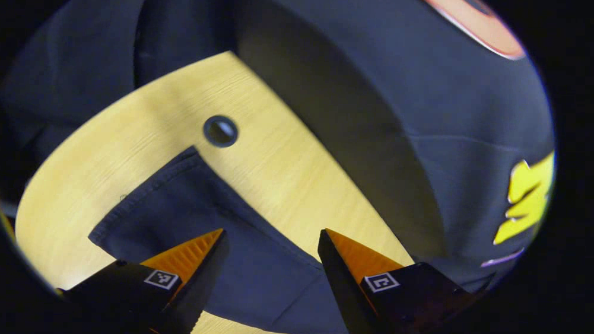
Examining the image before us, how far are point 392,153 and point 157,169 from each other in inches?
13.14

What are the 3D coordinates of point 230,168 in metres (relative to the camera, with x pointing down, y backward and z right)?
(0.003, -0.258, -0.094)

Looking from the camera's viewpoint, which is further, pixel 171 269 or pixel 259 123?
pixel 259 123

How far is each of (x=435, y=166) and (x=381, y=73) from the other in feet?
0.572

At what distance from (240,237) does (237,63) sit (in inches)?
13.99

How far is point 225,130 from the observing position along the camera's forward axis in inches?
10.49

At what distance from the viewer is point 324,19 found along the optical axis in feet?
0.518

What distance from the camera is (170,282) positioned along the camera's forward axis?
57 mm

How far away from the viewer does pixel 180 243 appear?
181 mm

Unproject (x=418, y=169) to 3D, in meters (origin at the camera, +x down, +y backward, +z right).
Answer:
(0.007, -0.259, 0.195)

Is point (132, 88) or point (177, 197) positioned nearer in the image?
point (177, 197)

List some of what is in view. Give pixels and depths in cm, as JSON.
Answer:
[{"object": "bench", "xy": [282, 174], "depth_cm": 31.0}]

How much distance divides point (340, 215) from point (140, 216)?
0.344 m

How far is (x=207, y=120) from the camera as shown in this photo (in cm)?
25.2

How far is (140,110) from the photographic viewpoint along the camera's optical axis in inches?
7.43

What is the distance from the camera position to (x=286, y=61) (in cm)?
24.7

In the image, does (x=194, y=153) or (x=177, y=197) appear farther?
(x=194, y=153)

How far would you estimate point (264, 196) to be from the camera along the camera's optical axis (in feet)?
0.918
